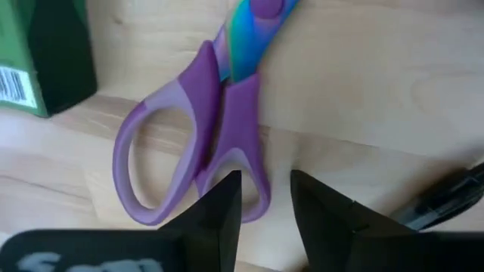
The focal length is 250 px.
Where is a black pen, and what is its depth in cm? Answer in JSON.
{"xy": [446, 198], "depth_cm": 9.2}
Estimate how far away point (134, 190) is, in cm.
13.7
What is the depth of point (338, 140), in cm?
9.7
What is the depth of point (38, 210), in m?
0.169
